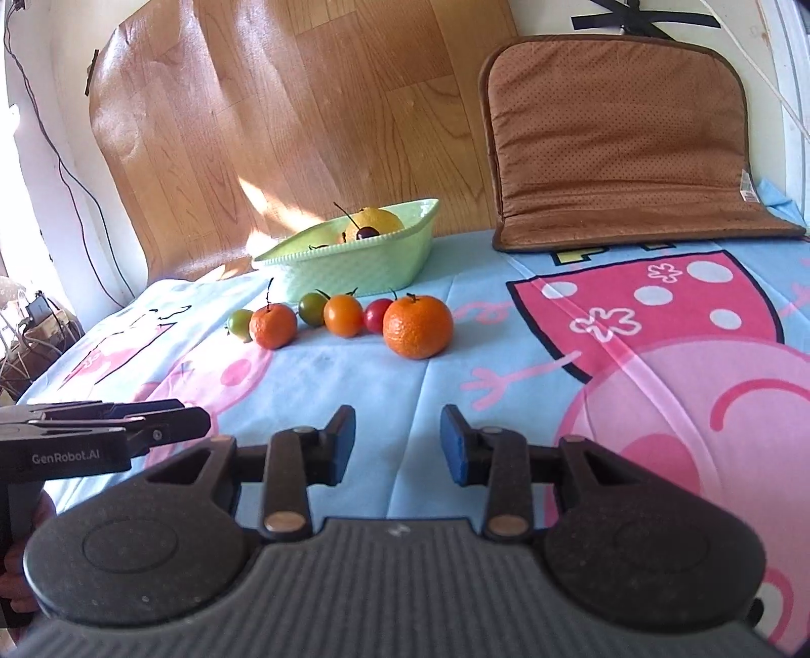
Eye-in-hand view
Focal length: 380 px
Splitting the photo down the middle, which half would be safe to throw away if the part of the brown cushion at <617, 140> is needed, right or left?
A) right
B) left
B) left
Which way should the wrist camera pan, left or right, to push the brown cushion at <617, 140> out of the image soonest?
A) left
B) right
A) left
